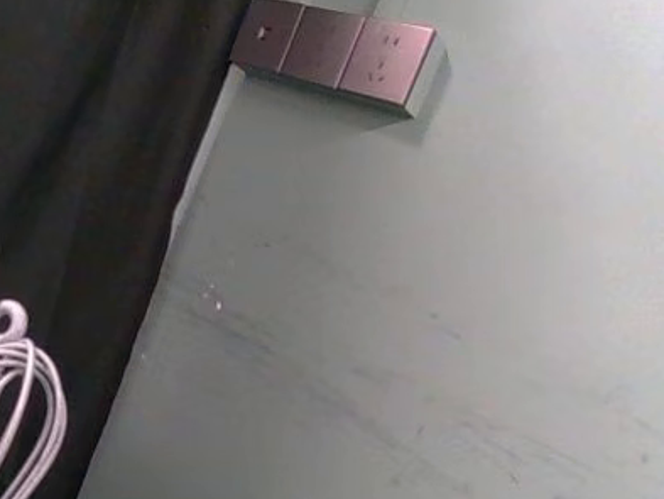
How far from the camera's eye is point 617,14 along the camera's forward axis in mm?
676

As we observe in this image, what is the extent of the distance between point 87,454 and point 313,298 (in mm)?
407

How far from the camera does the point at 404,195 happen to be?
0.751 meters

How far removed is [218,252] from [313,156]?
17.6 centimetres

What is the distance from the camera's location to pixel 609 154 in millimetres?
659

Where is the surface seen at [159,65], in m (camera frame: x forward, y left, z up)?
(0.826, 0.214, 0.227)

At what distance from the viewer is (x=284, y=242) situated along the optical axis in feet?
2.675

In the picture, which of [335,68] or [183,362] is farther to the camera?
[183,362]

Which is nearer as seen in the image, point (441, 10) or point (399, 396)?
point (399, 396)

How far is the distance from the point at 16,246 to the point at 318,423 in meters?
0.431

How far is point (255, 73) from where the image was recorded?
848mm

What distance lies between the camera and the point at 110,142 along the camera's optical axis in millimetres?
820

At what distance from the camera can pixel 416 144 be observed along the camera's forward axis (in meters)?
0.753

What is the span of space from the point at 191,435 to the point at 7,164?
400 mm

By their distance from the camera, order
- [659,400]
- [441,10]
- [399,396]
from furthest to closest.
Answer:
[441,10] > [399,396] > [659,400]

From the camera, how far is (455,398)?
0.687 metres

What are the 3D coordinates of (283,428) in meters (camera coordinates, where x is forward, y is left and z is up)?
(0.773, 0.058, -0.212)

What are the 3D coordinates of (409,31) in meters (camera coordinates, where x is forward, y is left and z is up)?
(0.734, -0.081, 0.230)

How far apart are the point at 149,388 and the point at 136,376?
0.030 metres

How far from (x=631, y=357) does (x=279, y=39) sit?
52.1 cm

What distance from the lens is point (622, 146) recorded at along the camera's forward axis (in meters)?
0.655

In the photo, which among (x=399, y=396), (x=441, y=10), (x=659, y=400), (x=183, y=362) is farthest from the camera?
(x=183, y=362)

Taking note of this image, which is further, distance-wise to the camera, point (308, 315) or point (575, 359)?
point (308, 315)
